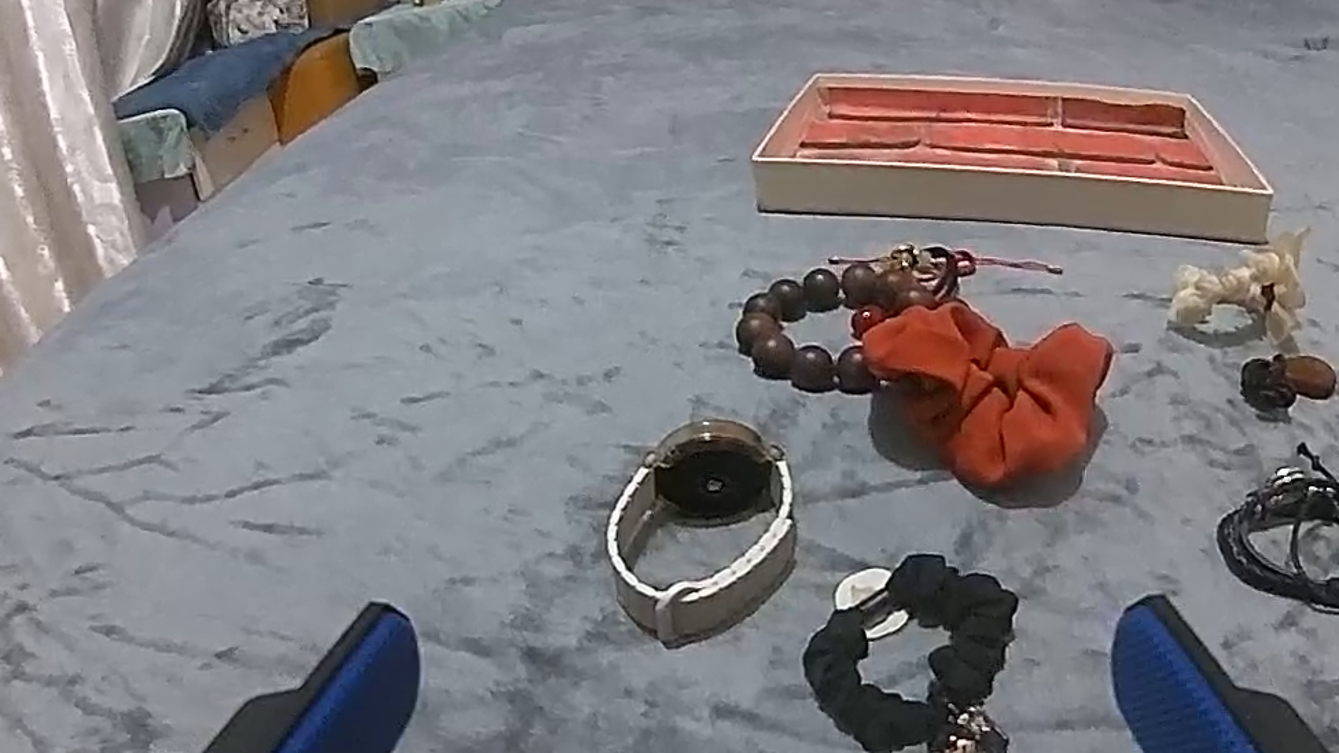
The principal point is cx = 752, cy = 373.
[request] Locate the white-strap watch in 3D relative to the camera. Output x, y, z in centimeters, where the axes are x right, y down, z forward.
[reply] (-1.6, 4.2, 30.0)
